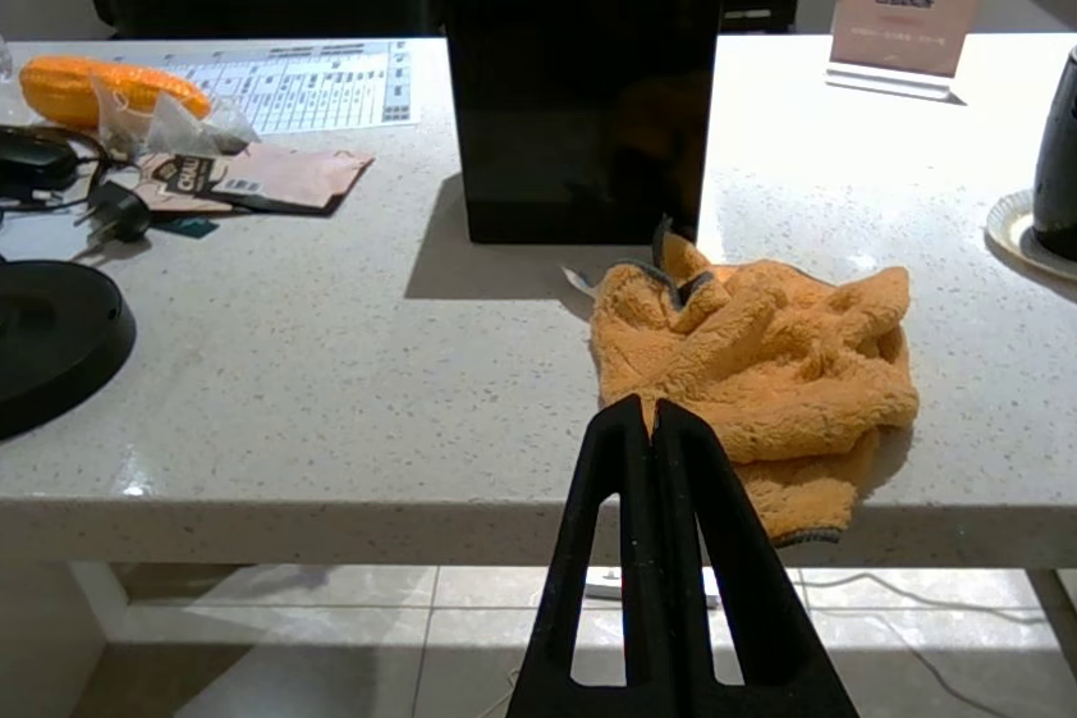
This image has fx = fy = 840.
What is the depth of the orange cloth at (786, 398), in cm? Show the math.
Actual span ≈ 13.4 cm
Edge pixels: (601, 371), (913, 417)
Span in pixels = √((913 − 601)² + (417 − 371)²) = 315 px
Depth = focal length × actual span / span in pixels = 840 × 13.4 / 315 = 35.7 cm
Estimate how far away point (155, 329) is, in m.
0.42
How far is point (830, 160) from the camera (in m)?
0.57
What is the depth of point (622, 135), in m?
0.44
